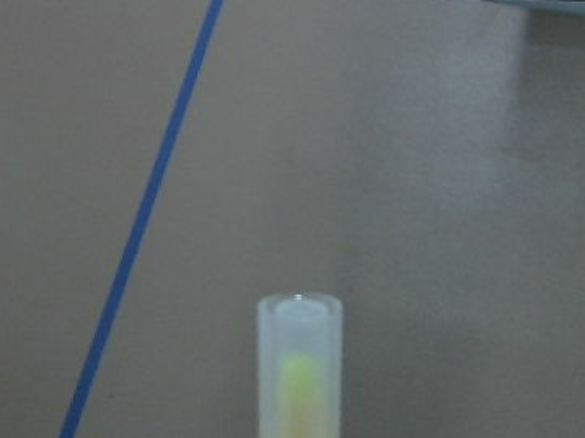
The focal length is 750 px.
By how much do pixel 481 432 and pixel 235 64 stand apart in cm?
30.7

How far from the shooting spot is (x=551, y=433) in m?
0.47

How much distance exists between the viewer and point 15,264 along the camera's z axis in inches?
21.01

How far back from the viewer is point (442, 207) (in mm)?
516

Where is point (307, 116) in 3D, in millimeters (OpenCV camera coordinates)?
(11, -75, 547)

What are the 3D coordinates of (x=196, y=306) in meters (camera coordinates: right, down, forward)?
(-0.065, 0.059, 0.511)

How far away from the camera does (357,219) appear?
51.9 cm

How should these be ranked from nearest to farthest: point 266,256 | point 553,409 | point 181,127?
point 553,409, point 266,256, point 181,127

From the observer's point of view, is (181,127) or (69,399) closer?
(69,399)

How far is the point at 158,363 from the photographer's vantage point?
50.1 centimetres

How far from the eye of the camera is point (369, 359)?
49.0 cm

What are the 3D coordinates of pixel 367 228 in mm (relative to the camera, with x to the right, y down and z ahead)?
(50, 6, 516)

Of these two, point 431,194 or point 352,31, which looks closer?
point 431,194

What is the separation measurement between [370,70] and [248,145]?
10.6cm

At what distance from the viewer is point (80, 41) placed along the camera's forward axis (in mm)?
588

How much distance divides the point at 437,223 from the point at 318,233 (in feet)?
0.26

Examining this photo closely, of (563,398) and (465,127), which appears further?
(465,127)

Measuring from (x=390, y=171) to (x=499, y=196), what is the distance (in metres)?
0.07

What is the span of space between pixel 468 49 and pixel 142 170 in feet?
0.83

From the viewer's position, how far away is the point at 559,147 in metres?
0.52

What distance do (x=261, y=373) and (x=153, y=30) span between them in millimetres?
488

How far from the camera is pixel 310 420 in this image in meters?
0.14

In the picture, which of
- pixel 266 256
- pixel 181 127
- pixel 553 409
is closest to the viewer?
pixel 553 409
